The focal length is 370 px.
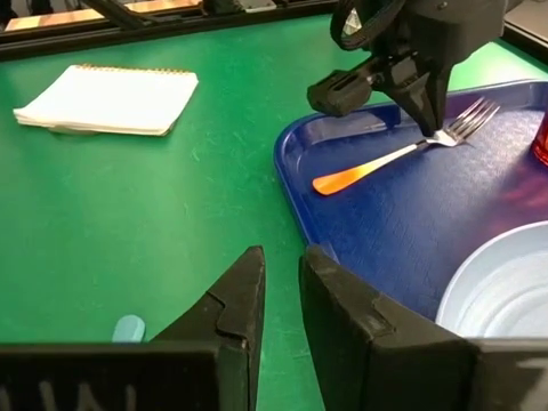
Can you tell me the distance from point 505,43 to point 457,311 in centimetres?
46.1

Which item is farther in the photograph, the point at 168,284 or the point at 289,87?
the point at 289,87

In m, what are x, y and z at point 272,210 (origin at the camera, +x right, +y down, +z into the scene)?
(-0.002, 0.004, 0.313)

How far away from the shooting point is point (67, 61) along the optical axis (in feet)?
1.66

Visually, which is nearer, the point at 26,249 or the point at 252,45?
the point at 26,249

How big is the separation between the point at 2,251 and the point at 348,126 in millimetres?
326

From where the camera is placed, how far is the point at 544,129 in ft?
1.15

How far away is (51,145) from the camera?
0.37 metres

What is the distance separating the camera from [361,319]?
6.7 cm

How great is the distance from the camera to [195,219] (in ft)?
1.00

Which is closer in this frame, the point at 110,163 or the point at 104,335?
the point at 104,335

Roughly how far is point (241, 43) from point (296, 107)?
0.605ft

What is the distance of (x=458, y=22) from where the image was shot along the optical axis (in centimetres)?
24.0

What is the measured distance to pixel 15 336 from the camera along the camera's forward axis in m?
0.23

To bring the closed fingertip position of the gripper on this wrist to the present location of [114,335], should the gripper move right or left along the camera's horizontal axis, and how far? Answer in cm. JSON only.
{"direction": "left", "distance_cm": 10.8}

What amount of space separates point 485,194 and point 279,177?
177 millimetres

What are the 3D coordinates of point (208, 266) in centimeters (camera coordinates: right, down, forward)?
(-4.9, 4.5, 27.4)

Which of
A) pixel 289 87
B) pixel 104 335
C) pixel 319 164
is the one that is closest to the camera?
pixel 104 335

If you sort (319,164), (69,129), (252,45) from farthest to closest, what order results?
(252,45) > (69,129) > (319,164)

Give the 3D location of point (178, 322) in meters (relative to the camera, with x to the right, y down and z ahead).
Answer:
(-0.016, 0.020, 0.063)

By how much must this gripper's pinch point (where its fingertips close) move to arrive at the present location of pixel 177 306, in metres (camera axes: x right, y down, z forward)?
(-0.071, 0.052, 0.142)

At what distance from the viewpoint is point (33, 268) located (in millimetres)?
271

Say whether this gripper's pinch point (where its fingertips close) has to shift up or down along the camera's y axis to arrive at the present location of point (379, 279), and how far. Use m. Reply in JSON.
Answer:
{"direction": "down", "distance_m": 0.034}

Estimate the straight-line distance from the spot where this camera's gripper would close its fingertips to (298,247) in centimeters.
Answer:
17.9

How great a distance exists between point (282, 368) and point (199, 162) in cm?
20.5

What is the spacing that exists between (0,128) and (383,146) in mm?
413

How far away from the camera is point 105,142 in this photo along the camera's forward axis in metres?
0.38
